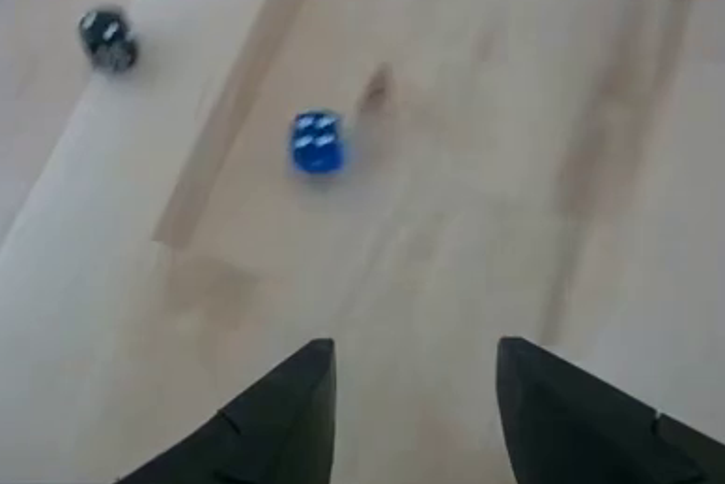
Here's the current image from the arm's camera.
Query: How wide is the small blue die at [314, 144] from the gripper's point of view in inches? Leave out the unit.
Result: 0.6
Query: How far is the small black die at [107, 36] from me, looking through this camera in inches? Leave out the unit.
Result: 7.4
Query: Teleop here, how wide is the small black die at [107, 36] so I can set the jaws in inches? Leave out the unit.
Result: 0.6
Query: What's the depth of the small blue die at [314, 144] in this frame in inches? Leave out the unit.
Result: 6.8
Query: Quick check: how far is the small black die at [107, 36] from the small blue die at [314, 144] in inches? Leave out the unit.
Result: 3.0
